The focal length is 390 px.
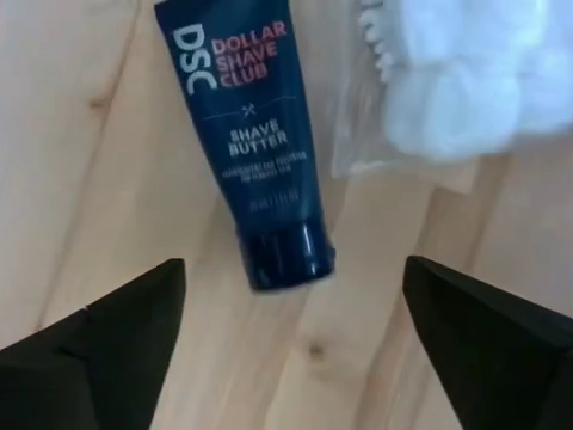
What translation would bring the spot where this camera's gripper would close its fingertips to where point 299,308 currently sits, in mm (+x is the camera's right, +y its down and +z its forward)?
(0, 17, 37)

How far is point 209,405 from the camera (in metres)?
0.149

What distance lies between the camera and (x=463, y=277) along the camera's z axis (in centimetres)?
9.7

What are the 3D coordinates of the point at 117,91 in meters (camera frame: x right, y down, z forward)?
(-0.059, -0.043, 0.132)

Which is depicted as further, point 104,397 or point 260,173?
point 260,173

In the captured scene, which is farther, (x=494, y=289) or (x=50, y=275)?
(x=50, y=275)

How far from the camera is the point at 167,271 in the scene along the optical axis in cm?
9.4

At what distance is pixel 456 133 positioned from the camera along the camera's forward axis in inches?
5.43

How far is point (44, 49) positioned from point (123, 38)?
0.027 metres

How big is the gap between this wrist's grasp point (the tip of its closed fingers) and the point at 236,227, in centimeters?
2.8

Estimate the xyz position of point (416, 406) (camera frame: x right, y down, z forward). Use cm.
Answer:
(5.1, 7.5, 15.5)

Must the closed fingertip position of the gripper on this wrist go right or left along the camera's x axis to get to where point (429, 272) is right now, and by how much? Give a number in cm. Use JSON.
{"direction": "right", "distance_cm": 3.3}

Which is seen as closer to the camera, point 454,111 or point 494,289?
point 494,289

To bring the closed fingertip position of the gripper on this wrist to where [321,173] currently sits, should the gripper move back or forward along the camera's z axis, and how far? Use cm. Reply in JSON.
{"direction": "forward", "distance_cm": 3.1}

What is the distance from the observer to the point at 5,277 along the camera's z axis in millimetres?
138

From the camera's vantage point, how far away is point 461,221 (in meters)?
0.147

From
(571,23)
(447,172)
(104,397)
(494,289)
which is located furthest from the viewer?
(447,172)

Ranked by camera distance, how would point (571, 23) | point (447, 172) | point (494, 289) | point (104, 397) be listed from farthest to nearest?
point (447, 172), point (571, 23), point (494, 289), point (104, 397)

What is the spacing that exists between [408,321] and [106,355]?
118mm

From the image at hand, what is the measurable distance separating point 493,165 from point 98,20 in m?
0.149

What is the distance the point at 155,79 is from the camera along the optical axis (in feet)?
0.435

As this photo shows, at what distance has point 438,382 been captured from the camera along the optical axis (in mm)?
154

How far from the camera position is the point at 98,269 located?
0.140 metres

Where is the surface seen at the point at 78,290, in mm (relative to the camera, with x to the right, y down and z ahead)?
(-77, 28, 140)

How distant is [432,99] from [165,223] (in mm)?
104
